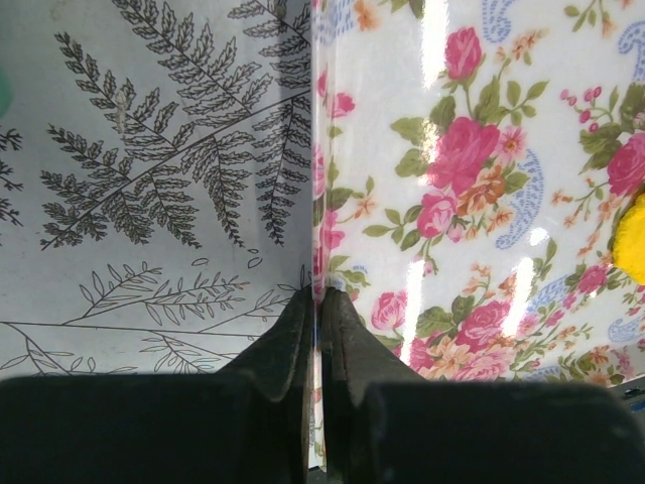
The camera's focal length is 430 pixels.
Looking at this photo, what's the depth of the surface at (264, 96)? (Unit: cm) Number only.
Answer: 11.3
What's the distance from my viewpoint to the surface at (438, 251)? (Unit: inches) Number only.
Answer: 6.2
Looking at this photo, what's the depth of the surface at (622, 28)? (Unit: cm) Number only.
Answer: 13.1
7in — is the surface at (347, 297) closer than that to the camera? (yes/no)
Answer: yes
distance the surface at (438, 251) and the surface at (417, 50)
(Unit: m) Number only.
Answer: 0.070
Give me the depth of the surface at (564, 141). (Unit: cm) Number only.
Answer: 14.7
